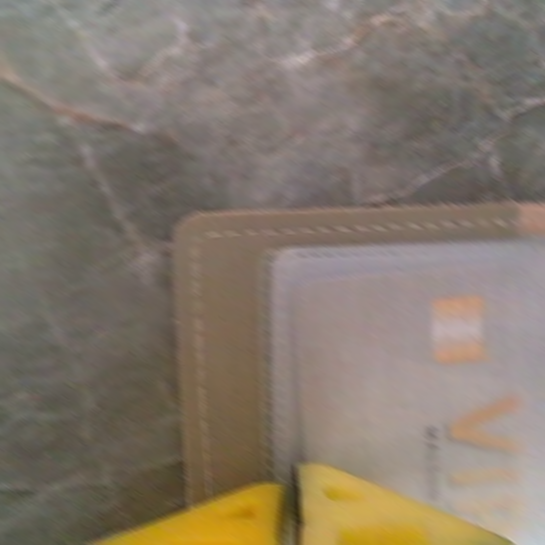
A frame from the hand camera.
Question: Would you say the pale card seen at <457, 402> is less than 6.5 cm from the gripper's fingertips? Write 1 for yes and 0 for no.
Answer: 1

